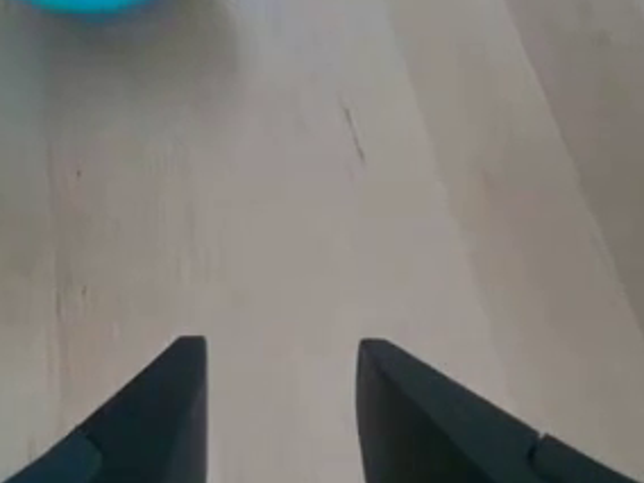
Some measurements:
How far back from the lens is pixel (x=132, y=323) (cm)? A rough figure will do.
24 cm

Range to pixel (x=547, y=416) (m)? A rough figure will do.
0.24 m

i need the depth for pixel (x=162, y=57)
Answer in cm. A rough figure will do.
29 cm

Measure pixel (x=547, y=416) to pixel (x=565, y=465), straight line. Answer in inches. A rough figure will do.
7 in

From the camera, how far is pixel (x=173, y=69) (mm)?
291 mm

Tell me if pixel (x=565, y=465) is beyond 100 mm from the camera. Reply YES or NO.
NO

